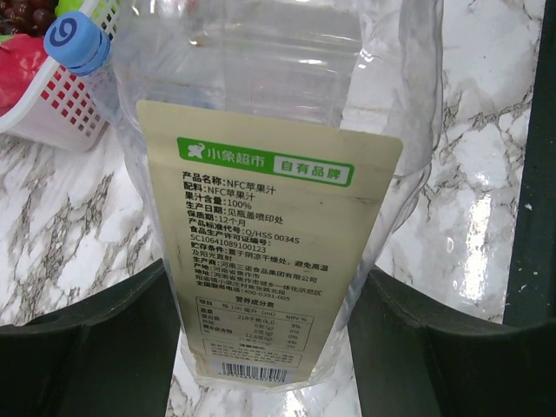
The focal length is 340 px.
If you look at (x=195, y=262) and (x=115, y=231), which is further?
(x=115, y=231)

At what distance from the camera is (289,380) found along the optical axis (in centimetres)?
14.7

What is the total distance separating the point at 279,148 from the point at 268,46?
1.9 centimetres

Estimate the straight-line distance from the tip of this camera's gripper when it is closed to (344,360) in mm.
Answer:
145

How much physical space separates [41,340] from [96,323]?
1.7 cm

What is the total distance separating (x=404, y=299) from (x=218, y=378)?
102 millimetres

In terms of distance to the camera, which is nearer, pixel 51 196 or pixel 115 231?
pixel 115 231

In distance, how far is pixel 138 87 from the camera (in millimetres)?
64

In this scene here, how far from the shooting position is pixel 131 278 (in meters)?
0.11

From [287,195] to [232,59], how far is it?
0.094ft

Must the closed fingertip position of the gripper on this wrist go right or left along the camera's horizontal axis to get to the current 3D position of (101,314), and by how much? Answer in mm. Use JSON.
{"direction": "left", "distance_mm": 35}

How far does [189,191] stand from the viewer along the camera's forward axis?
7.6 cm

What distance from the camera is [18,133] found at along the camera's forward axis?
0.30 metres

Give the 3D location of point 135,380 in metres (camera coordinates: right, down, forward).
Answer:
(-0.038, 0.045, 0.089)

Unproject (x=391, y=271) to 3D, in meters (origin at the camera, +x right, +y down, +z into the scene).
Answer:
(0.086, 0.046, 0.263)

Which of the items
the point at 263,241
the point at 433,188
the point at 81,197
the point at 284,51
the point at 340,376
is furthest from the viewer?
the point at 81,197

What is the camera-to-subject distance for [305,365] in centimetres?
13.3

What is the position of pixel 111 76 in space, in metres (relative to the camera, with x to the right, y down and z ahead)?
(-0.104, -0.084, 0.208)

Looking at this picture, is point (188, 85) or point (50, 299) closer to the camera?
point (188, 85)

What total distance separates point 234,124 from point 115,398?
0.07 meters

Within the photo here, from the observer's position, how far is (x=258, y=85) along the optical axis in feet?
0.20

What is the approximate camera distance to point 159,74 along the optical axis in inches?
2.50

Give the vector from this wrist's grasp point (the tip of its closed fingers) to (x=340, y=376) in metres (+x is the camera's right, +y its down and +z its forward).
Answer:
(0.050, 0.100, 0.097)

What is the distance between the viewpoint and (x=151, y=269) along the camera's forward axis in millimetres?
116

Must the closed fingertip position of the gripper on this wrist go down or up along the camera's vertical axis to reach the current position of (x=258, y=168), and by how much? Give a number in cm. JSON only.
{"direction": "up", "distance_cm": 2.8}

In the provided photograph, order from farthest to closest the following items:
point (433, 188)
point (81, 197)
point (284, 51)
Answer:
point (81, 197)
point (433, 188)
point (284, 51)

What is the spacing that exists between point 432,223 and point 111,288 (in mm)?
240
